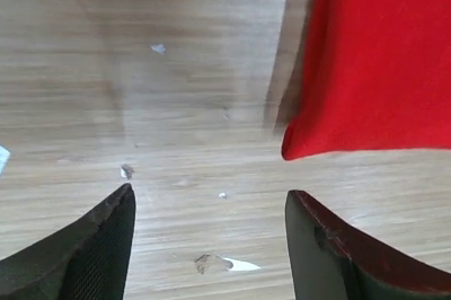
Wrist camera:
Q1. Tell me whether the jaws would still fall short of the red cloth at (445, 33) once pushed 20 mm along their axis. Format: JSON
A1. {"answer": true}

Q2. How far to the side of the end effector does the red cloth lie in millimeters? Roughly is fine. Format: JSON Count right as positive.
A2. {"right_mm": 80}

